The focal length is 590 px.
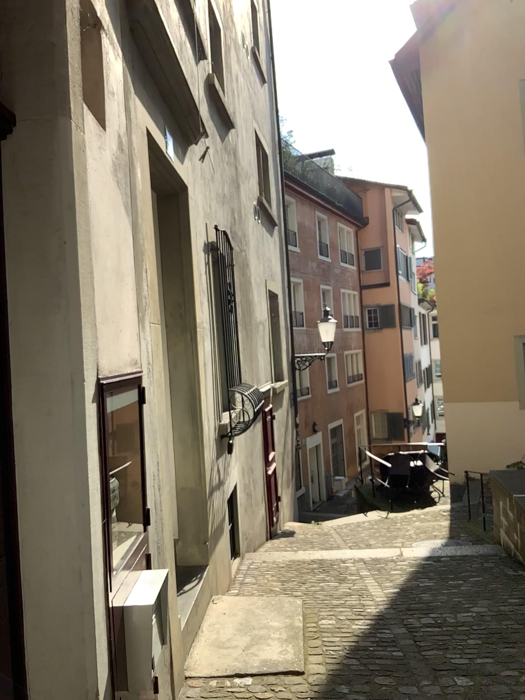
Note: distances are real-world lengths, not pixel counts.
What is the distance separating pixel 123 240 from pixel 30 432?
35.5 inches

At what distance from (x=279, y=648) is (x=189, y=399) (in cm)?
176

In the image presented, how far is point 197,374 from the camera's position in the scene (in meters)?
4.34

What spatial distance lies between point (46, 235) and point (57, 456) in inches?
26.4

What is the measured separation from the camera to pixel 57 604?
177 cm

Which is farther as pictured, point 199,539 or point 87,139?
point 199,539

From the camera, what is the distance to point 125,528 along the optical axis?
2541 millimetres

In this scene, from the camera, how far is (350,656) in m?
3.26

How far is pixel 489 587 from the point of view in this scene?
4402mm

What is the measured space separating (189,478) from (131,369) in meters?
2.03

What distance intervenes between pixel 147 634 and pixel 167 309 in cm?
260

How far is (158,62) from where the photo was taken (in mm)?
3217

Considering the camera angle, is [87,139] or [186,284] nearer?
[87,139]

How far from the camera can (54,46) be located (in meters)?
1.78

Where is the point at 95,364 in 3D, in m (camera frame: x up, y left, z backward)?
(-0.05, 0.55, -1.91)

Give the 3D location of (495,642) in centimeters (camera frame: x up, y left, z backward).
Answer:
(-173, -136, -344)

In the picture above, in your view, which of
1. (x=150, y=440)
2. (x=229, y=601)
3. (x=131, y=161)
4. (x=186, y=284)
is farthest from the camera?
(x=186, y=284)

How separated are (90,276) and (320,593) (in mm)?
3381

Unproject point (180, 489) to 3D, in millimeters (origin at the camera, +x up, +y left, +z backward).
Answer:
(-1007, 592, -4172)

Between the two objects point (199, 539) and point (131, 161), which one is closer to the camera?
point (131, 161)

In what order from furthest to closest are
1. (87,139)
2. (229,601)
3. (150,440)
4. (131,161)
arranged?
(229,601)
(150,440)
(131,161)
(87,139)

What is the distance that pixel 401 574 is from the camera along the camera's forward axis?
15.8 ft

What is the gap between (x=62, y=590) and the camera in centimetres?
177
